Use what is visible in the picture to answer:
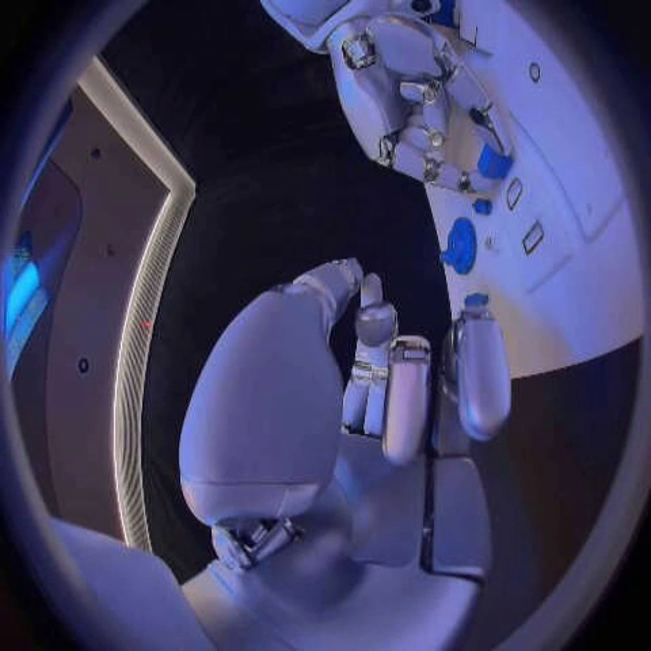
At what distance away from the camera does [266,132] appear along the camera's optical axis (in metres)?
1.15

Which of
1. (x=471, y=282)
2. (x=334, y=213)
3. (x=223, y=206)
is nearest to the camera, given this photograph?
(x=471, y=282)

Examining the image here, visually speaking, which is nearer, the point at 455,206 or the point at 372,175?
the point at 455,206

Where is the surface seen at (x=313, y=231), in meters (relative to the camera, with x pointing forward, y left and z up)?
(0.832, 0.071, 0.357)

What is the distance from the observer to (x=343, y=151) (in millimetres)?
943

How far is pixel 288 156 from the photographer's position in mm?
1078

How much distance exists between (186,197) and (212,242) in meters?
1.02

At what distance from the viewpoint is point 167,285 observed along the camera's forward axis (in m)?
1.14

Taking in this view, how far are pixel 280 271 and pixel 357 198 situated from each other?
47.5 cm

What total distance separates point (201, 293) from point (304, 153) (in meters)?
1.00

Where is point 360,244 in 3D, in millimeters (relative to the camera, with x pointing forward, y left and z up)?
(746, -133, 272)

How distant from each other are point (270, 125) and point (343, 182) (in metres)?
0.84

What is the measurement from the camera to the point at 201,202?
132.8 centimetres

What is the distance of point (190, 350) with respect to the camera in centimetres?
87.2

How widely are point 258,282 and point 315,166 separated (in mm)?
683

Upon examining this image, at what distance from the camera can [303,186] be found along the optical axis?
3.094 feet

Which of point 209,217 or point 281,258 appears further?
point 209,217

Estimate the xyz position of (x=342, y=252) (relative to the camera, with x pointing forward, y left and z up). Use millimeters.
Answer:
(754, -58, 244)

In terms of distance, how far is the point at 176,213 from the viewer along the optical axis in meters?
1.34

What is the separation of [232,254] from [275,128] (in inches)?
37.44

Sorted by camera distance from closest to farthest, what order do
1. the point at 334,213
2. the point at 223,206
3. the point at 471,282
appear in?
the point at 471,282, the point at 334,213, the point at 223,206

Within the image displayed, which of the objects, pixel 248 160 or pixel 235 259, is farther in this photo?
pixel 248 160

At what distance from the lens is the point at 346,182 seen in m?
0.87
